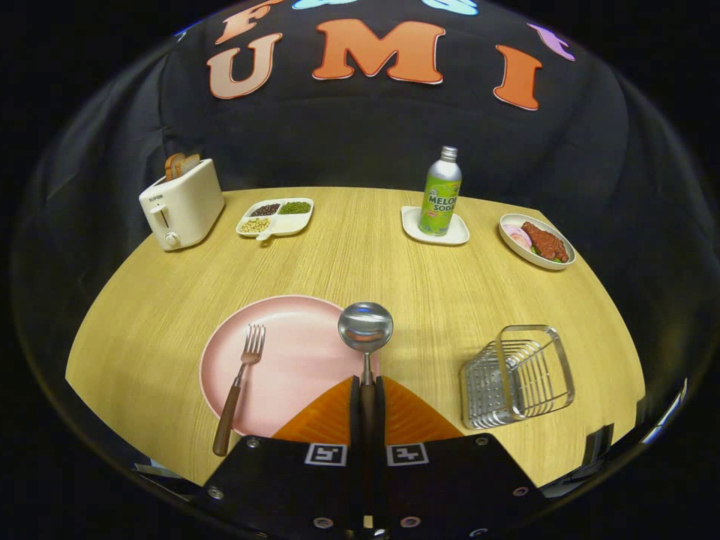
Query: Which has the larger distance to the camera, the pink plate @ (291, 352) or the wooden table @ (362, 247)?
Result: wooden table
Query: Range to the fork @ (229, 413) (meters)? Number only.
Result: 0.162
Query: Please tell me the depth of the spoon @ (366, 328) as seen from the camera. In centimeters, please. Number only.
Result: 15.4
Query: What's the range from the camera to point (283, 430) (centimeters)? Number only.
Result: 7.7
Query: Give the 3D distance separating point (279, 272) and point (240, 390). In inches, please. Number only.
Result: 8.8
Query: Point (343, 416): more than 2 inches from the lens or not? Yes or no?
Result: Yes.
